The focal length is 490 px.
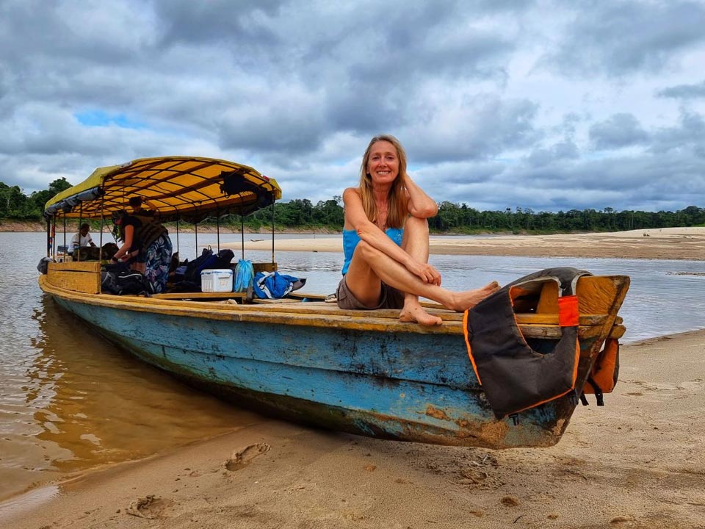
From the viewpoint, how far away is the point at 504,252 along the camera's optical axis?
30.4 m

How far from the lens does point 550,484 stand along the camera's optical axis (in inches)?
102

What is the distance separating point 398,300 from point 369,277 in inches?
11.6

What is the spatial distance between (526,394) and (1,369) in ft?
18.6

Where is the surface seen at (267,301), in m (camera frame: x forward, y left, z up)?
(5.47, 0.96, -0.42)

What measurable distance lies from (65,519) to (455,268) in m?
18.0

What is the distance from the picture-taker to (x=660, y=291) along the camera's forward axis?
12119 mm

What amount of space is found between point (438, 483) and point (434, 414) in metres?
0.38

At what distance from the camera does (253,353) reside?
343 cm

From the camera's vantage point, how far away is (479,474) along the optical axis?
2771mm

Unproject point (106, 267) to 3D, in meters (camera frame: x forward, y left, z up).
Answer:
(6.32, 3.24, -0.04)

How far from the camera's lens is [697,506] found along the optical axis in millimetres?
2253

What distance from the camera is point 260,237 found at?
220ft

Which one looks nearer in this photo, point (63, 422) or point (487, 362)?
point (487, 362)

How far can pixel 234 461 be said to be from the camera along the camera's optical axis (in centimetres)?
311

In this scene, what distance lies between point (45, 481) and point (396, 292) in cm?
252

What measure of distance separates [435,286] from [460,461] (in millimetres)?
1124

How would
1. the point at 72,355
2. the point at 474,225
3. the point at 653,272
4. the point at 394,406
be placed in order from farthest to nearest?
1. the point at 474,225
2. the point at 653,272
3. the point at 72,355
4. the point at 394,406

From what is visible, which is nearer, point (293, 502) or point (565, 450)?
point (293, 502)

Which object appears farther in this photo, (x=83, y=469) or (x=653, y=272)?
(x=653, y=272)

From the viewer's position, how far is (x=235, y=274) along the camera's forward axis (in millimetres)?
6145

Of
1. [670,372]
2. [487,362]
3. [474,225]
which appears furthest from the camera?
[474,225]

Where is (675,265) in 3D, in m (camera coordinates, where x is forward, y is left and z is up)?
(20.92, -13.65, -0.05)
